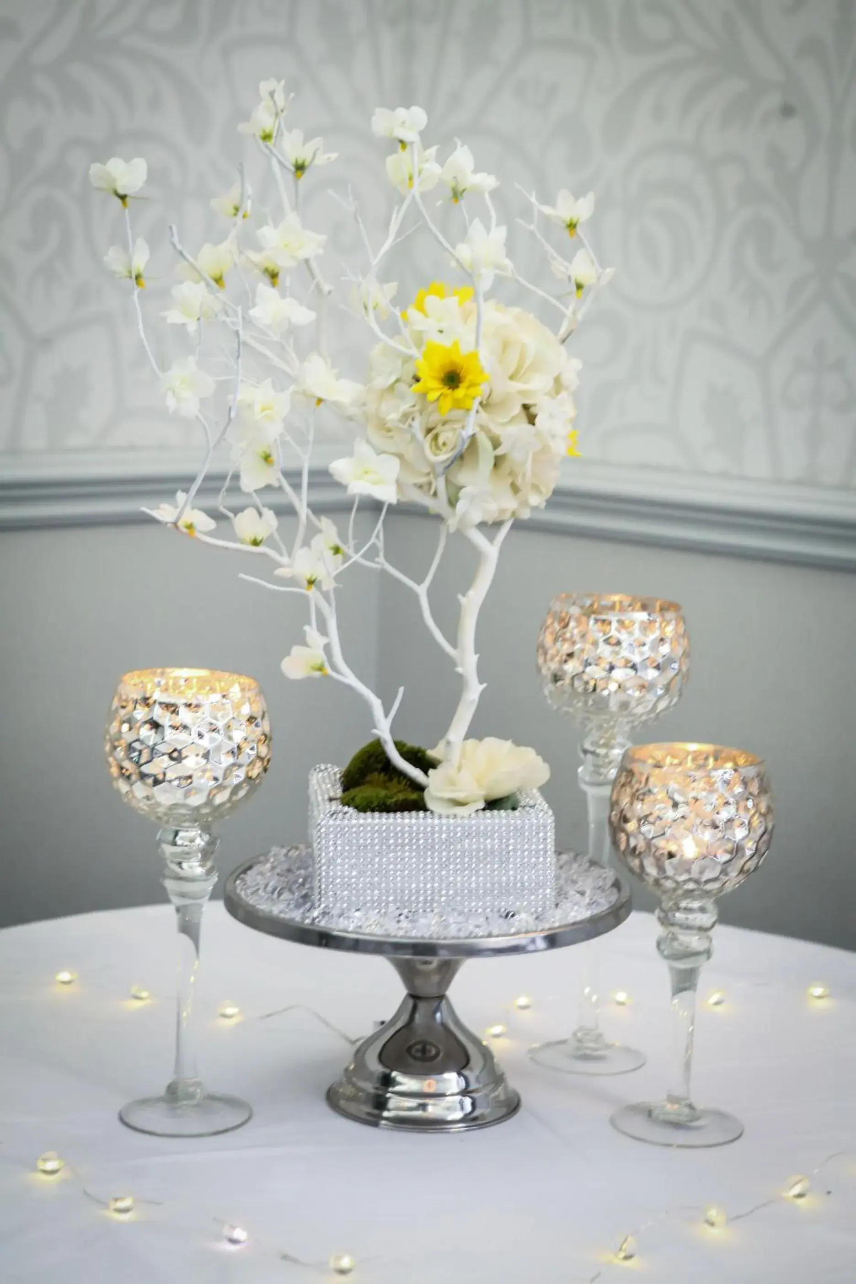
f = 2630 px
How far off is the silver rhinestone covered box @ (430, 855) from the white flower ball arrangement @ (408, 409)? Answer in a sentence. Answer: Between the white flower ball arrangement @ (408, 409) and the silver rhinestone covered box @ (430, 855), the distance is 34 centimeters.
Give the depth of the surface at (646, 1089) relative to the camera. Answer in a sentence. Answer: Measured from the camera, the surface at (646, 1089) is 209 centimeters away.
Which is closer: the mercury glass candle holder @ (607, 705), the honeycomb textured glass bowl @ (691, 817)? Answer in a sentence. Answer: Checking the mercury glass candle holder @ (607, 705) against the honeycomb textured glass bowl @ (691, 817), the one with less depth is the honeycomb textured glass bowl.
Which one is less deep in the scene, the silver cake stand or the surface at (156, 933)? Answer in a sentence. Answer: Between the silver cake stand and the surface at (156, 933), the one that comes first in depth is the silver cake stand.
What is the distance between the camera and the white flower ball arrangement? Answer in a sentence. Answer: From the look of it, the white flower ball arrangement is 198 centimeters from the camera.
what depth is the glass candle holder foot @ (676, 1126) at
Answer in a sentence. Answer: Relative to the camera, the glass candle holder foot @ (676, 1126) sits at a depth of 199 centimeters.
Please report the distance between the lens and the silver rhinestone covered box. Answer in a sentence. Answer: From the viewpoint of this photo, the silver rhinestone covered box is 202 centimeters away.
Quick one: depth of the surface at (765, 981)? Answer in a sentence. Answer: The distance between the lens and the surface at (765, 981) is 236 centimeters.
